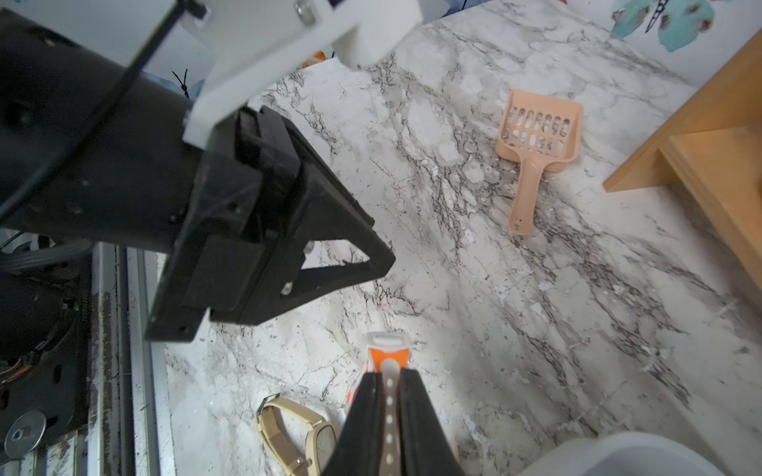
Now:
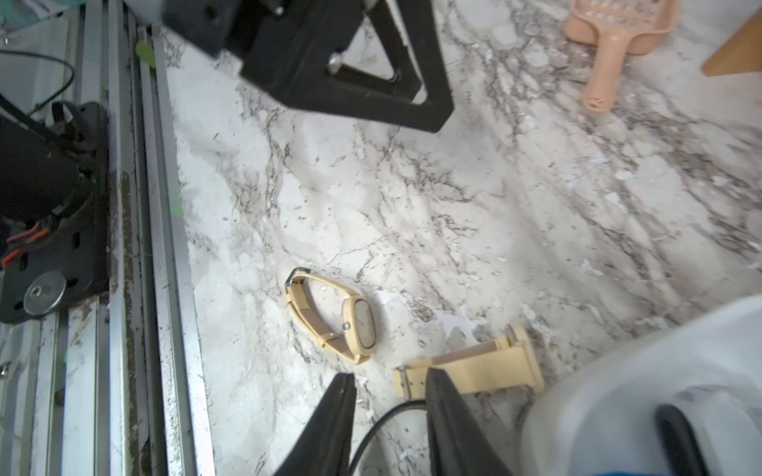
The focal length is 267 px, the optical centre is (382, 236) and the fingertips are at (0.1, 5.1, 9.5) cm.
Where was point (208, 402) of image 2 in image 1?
out of view
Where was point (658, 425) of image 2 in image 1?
out of view
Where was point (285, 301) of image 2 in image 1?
[257, 428]
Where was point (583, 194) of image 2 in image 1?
[513, 305]
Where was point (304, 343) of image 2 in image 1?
[275, 467]
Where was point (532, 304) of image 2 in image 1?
[472, 415]
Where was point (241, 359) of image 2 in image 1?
out of view
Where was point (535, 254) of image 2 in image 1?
[475, 365]
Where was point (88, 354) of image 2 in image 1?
out of view
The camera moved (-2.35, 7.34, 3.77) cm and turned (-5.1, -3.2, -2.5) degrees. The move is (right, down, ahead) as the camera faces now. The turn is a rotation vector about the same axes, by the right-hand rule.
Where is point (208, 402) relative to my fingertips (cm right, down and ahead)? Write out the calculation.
In image 1: out of view, so can't triangulate
Depth ≈ 17.6 cm
Right of the camera ≈ -11.5 cm
Down from the camera ≈ 10.3 cm
Offset = (right, down, depth) − fingertips = (-11.5, 10.3, 17.6) − (0.1, 5.1, 9.5) = (-11.6, 5.2, 8.1) cm
Between the fingers? no
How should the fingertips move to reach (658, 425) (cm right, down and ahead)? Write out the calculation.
In image 1: out of view, so can't triangulate
Depth ≈ 14.6 cm
Right of the camera ≈ 15.2 cm
Down from the camera ≈ 9.7 cm
Offset = (right, down, depth) − fingertips = (15.2, 9.7, 14.6) − (0.1, 5.1, 9.5) = (15.1, 4.6, 5.1) cm
Between the fingers? no
